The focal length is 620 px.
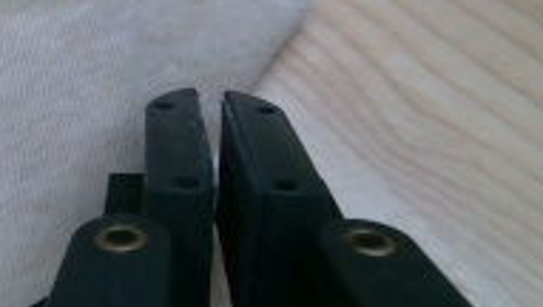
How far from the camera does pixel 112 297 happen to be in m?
0.062

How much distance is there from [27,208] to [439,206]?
0.079 m

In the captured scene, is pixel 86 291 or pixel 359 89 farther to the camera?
pixel 359 89

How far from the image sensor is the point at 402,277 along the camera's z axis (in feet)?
0.233

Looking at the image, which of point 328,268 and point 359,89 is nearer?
point 328,268

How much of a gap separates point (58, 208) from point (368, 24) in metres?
0.083

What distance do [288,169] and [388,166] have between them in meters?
0.049

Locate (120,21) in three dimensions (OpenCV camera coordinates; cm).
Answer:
(-2.8, -2.4, 11.0)

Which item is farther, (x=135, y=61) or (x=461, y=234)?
(x=461, y=234)

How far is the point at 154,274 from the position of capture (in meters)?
0.066

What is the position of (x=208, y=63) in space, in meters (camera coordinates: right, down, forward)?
(-0.011, -0.016, 0.111)

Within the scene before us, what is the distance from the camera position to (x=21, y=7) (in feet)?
0.377

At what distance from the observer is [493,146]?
13.6 centimetres

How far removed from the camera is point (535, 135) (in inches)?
5.50

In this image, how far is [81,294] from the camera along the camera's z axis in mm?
62

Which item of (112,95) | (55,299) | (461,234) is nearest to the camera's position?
(55,299)

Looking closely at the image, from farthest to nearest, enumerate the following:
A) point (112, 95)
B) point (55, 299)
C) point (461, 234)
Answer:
point (461, 234) > point (112, 95) > point (55, 299)

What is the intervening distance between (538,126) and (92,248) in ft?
0.346

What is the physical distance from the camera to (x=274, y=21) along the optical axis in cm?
13.6

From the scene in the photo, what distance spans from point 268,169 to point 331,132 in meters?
0.048

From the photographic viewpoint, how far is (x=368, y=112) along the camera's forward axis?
0.436 feet

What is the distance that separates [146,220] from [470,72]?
9.3 cm

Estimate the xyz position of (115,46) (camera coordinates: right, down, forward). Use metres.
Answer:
(-0.028, -0.019, 0.106)
